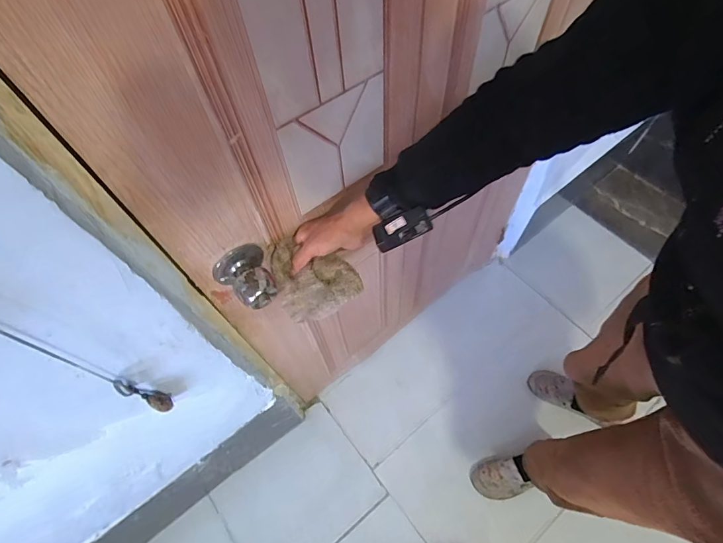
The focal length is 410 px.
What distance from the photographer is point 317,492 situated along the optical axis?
3.791 feet

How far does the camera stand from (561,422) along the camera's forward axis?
1.143 meters

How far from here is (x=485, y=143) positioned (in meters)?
0.433

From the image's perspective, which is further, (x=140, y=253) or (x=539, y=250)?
(x=539, y=250)

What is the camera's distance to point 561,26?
2.153 ft

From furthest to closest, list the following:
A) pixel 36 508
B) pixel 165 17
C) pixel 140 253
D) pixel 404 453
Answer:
1. pixel 404 453
2. pixel 36 508
3. pixel 140 253
4. pixel 165 17

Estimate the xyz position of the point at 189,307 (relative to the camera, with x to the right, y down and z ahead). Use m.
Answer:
(-0.236, 0.049, 0.563)

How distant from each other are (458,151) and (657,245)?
4.487 feet

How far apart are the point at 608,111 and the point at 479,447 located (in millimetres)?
1085

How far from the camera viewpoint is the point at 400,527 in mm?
1111

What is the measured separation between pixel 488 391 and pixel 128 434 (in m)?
1.000

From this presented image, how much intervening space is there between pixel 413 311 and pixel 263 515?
27.74 inches

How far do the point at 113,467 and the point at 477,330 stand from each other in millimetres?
1069

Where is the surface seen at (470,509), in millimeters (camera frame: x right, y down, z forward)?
(297, 647, 1130)

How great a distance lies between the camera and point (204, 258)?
517 mm

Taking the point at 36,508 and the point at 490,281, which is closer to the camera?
the point at 36,508

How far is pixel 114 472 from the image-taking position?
708 millimetres

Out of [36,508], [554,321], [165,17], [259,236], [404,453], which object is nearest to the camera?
[165,17]

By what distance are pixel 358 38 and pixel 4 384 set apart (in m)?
0.554

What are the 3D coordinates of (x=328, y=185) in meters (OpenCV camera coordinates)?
(-0.047, -0.121, 0.579)

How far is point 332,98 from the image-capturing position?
1.521 ft

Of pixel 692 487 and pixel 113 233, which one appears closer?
pixel 113 233

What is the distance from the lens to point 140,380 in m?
0.571
